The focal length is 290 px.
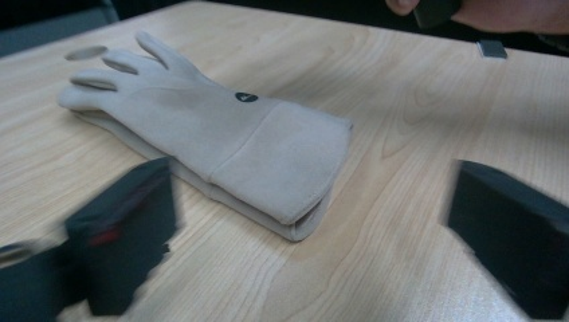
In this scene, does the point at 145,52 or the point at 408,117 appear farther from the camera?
the point at 145,52

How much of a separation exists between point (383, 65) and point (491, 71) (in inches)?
3.91

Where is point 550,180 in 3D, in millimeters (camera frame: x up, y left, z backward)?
(-11, -157, -170)

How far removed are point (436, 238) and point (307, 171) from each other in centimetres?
7.3

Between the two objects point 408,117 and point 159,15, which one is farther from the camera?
point 159,15

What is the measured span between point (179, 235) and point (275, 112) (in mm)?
90

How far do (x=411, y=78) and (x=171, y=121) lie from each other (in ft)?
0.708

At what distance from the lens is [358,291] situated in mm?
128

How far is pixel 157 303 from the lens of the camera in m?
0.128

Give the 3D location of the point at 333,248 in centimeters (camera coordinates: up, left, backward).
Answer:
(-4.4, -2.4, -14.5)

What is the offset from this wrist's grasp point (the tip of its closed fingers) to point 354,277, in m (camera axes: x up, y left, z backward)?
(-0.046, -0.023, -0.020)

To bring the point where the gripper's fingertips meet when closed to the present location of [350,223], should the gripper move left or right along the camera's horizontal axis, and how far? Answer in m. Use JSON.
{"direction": "right", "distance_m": 0.026}

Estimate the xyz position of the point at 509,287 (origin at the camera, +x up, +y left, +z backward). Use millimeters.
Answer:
(-30, -53, -68)

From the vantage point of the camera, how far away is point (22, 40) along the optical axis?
1236 millimetres

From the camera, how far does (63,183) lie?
190mm

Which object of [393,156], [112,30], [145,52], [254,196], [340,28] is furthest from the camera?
[112,30]

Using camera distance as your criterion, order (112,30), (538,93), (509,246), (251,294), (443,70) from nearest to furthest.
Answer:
1. (509,246)
2. (251,294)
3. (538,93)
4. (443,70)
5. (112,30)

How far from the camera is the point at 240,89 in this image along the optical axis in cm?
27.4

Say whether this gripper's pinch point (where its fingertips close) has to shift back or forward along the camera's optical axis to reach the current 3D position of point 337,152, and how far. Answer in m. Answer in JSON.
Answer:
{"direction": "forward", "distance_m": 0.050}

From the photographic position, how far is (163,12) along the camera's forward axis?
49.9 cm

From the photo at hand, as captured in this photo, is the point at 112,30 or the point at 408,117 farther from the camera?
the point at 112,30

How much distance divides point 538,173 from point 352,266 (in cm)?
13.4

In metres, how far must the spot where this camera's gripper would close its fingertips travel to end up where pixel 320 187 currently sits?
0.039

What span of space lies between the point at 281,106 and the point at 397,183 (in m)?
0.085

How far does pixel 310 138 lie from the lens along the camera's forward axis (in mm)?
168

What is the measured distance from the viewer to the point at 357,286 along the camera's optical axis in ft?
0.426

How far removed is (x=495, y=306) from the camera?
0.121 m
